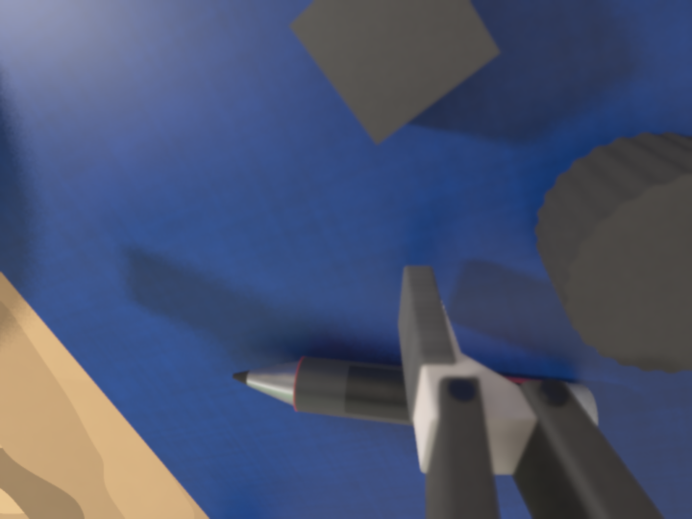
Relative to the gripper, how far over to the left or right is the cube? Use cm. A rough figure will do. Count right as positive.
5
Should the end effector go left or right so it's aligned with the cap?
right
Which side of the fingers is the point at x=452, y=113 on, and how far over? Use cm. A rough figure will do. Use signs: + is right.
6
quick check: the point at x=285, y=264 left or right of the tool tip
right
Say how far the tool tip is from the point at x=215, y=476. Use cm. A rough figure will do.
11
